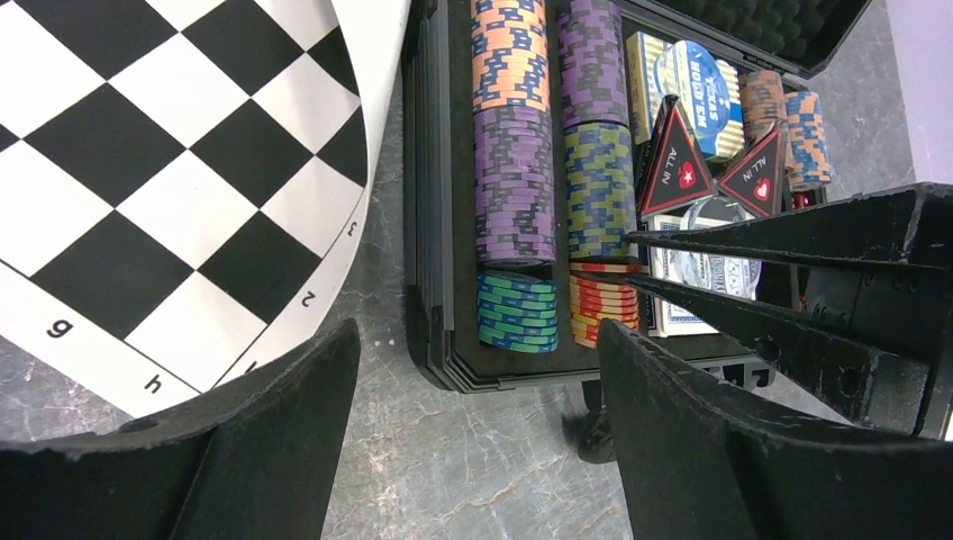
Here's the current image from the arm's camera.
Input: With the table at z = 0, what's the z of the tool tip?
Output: 0.104m.
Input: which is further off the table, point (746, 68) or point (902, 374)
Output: Point (902, 374).
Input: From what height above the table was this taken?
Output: 0.235m.
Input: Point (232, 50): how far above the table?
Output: 0.000m.
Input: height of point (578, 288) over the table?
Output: 0.056m.
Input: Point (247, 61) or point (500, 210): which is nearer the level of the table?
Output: Point (247, 61).
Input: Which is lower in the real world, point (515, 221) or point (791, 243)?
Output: Point (515, 221).
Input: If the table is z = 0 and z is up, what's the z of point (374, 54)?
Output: 0.045m.
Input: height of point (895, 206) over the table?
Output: 0.181m.
